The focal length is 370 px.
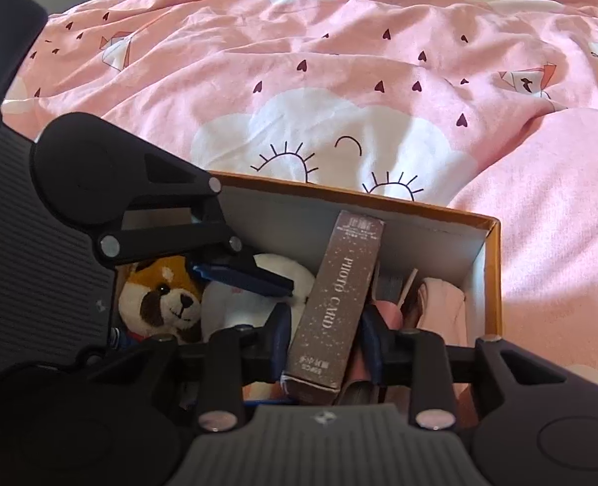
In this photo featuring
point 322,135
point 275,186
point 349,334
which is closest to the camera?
point 349,334

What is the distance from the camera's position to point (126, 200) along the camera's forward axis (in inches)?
4.69

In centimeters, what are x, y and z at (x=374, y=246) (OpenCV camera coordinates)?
(3.1, 0.2, 15.0)

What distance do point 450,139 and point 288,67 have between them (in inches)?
6.49

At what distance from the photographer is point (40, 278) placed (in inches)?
3.47

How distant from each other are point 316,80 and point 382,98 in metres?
0.063

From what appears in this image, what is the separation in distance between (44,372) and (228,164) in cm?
23.6

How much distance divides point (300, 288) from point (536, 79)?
1.173 feet

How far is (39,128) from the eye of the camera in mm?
365

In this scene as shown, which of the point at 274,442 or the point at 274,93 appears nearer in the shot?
the point at 274,442

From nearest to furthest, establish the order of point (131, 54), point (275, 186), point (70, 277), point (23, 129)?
point (70, 277) → point (275, 186) → point (23, 129) → point (131, 54)

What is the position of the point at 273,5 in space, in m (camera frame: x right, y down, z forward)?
(-0.044, -0.344, 0.460)

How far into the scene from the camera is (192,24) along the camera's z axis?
436 mm

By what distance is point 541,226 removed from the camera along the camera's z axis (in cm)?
20.3

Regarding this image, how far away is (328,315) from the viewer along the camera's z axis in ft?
0.425

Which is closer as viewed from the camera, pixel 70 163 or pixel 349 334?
pixel 70 163

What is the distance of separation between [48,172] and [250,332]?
0.078 metres

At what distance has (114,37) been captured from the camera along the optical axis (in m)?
0.441

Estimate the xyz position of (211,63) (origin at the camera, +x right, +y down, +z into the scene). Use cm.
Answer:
(-9.2, -18.2, 34.1)

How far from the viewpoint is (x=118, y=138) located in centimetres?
11.9

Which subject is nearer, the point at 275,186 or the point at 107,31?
the point at 275,186

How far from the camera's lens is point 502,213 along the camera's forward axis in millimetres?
225

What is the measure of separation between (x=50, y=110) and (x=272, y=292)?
0.407 meters
